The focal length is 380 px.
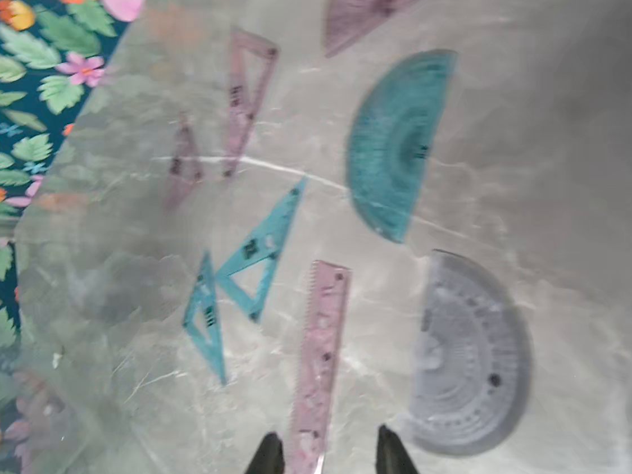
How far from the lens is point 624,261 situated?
0.154 metres

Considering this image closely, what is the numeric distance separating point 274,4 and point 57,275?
562mm

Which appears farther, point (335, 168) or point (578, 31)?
point (335, 168)

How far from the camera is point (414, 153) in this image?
218 millimetres

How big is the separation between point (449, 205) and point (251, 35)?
0.741 feet

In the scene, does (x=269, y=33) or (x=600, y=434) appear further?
(x=269, y=33)

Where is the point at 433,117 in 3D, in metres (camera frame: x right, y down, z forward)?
(0.066, -0.063, 0.212)

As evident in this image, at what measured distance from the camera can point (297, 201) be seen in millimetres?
277

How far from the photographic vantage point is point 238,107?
0.329 meters

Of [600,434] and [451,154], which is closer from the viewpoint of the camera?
[600,434]

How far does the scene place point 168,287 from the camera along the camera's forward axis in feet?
1.279

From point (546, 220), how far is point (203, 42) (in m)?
0.339

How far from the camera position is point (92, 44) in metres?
0.489

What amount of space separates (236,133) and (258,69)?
0.052 meters

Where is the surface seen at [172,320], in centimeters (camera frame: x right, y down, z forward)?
(-14.4, 7.9, 38.3)

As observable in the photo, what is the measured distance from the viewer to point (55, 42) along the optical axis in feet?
1.560

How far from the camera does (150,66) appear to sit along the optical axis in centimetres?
44.3

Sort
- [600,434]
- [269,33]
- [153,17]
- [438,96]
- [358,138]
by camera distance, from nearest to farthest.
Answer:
[600,434], [438,96], [358,138], [269,33], [153,17]

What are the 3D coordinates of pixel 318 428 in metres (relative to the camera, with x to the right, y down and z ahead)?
(0.002, 0.120, 0.253)

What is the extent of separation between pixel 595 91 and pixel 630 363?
0.354 ft

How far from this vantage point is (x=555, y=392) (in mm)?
167

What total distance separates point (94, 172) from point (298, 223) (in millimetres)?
413

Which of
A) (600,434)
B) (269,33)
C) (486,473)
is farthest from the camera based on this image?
(269,33)
